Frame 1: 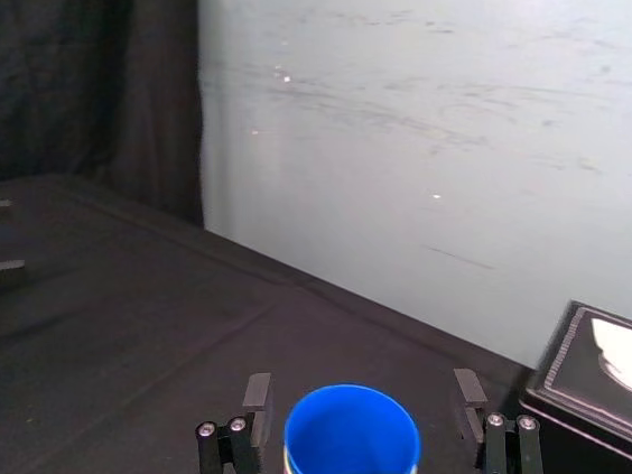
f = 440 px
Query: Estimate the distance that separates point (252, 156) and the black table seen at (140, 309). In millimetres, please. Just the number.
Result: 519
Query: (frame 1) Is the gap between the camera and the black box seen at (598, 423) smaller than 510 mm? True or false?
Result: True.
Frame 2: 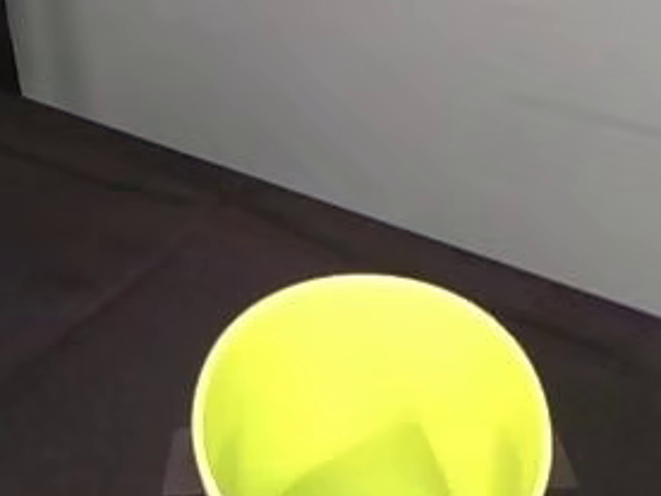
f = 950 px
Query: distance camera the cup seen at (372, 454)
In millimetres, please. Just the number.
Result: 191
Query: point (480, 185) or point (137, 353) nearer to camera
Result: point (137, 353)
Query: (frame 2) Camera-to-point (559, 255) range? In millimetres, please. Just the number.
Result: 735
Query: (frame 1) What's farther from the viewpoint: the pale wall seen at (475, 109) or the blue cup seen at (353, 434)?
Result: pale wall
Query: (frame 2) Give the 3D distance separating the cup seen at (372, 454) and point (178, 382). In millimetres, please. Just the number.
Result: 193
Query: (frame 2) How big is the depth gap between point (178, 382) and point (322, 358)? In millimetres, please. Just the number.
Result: 192
